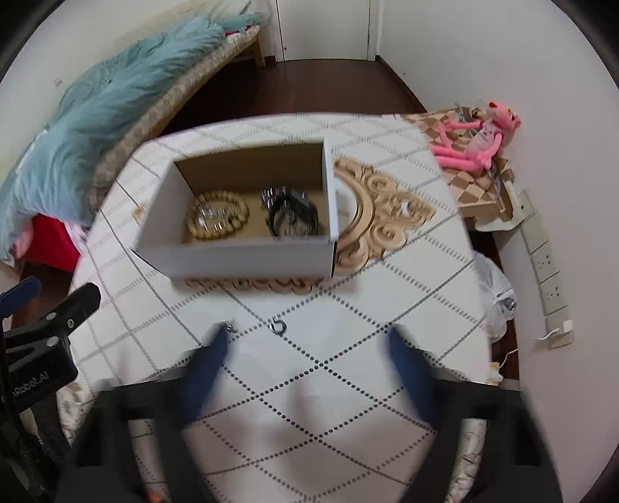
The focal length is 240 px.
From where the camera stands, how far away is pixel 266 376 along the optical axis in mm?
191

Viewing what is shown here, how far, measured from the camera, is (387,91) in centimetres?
128.3

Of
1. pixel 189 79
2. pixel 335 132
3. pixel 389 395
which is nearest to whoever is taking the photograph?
pixel 389 395

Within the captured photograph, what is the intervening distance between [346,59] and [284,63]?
0.60 metres

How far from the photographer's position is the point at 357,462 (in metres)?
0.15

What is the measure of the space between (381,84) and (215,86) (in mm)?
1324

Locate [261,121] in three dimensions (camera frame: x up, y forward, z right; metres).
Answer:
(0.247, 0.359, -0.081)

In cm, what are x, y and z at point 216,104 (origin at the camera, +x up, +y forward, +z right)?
(109.5, 129.6, -63.1)

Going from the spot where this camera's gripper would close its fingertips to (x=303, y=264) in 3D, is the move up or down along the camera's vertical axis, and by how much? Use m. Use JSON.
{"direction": "up", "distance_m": 0.035}

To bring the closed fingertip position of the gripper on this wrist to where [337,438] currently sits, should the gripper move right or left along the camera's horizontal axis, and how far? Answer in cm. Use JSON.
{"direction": "right", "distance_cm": 2.4}

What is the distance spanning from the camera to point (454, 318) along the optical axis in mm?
201

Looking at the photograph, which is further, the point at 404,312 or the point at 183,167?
the point at 183,167

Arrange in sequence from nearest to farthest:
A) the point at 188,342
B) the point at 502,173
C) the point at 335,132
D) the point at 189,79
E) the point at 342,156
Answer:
the point at 188,342, the point at 342,156, the point at 335,132, the point at 502,173, the point at 189,79

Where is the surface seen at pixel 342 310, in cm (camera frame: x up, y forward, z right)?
(-4.3, 21.4, 3.1)

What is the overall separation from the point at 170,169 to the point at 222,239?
0.10m

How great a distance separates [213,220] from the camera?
0.26m

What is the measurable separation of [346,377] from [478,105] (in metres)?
0.98

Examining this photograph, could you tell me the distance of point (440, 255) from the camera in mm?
231

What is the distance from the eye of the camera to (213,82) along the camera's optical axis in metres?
1.54

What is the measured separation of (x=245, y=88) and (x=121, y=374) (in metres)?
1.88

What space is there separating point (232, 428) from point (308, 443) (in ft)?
0.22

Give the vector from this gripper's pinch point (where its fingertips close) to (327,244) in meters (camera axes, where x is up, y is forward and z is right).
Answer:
(0.050, 0.039, 0.013)

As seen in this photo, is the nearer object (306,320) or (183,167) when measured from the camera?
(306,320)

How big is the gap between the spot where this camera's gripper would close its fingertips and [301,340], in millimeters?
81

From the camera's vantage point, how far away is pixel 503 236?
0.58 m

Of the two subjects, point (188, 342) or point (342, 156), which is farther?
point (342, 156)

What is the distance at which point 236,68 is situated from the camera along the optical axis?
1.66 meters
